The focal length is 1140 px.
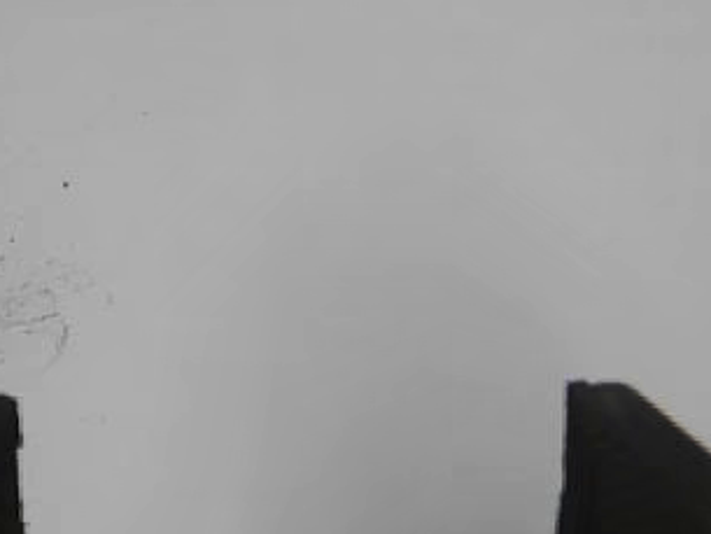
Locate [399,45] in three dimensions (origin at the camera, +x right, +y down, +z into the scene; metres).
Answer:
(0.019, -0.094, 0.483)

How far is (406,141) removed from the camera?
45.3 centimetres

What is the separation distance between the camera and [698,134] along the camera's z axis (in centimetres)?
46.2

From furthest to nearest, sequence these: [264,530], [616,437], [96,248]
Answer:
[96,248] > [264,530] > [616,437]

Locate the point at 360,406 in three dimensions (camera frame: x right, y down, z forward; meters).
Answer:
(0.001, 0.047, 0.386)

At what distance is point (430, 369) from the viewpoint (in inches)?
15.56

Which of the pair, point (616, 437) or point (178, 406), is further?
point (178, 406)

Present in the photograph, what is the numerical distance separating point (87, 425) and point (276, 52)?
0.183m

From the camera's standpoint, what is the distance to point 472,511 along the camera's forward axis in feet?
1.205

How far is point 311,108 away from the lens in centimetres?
46.1

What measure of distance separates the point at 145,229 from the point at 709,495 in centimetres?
34.7

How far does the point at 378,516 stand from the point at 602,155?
17.6cm

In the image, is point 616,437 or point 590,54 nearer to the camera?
point 616,437

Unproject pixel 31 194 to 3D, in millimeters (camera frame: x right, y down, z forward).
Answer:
(-123, -28, 430)

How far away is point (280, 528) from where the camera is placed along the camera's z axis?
36.1cm

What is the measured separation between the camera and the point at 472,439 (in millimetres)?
381

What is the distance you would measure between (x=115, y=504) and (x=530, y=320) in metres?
0.156

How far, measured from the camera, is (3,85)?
0.461 m

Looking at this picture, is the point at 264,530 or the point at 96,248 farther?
the point at 96,248

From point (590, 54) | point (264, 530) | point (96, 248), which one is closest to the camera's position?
point (264, 530)

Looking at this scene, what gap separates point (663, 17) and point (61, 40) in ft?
0.847

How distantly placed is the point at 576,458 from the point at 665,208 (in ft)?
1.119

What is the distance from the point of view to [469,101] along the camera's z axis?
0.467 metres
